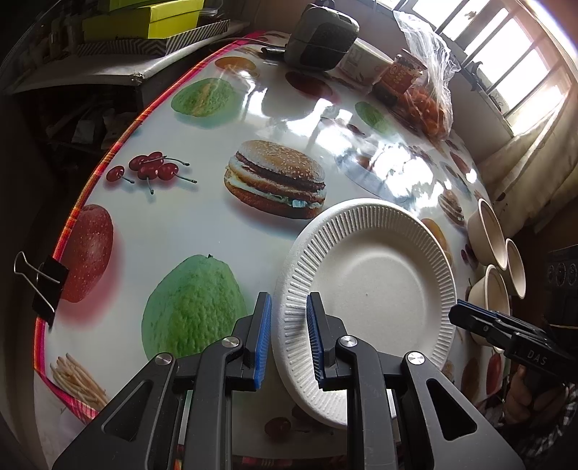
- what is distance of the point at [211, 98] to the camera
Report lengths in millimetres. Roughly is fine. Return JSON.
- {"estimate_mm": 208}
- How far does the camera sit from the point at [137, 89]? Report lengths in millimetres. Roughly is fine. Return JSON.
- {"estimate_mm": 239}
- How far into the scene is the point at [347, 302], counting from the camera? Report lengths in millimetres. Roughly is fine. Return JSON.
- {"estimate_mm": 143}
